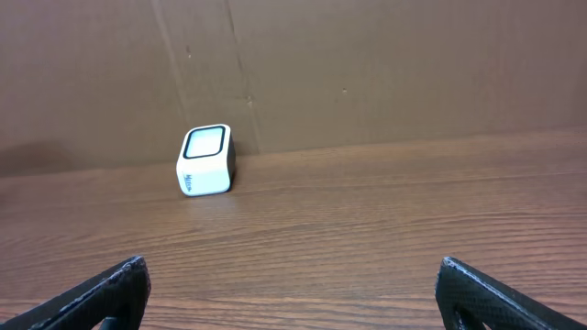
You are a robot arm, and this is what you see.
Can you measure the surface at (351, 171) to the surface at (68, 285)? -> That's roughly 17.2 inches.
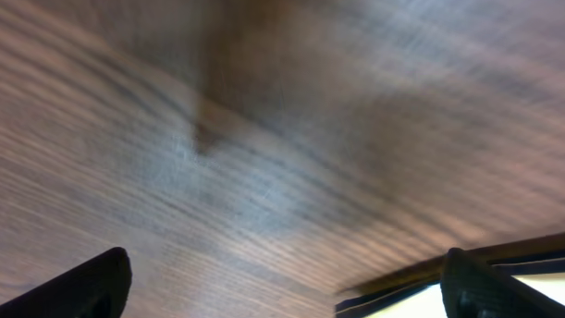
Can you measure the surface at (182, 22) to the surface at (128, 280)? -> That's roughly 3.3 inches.
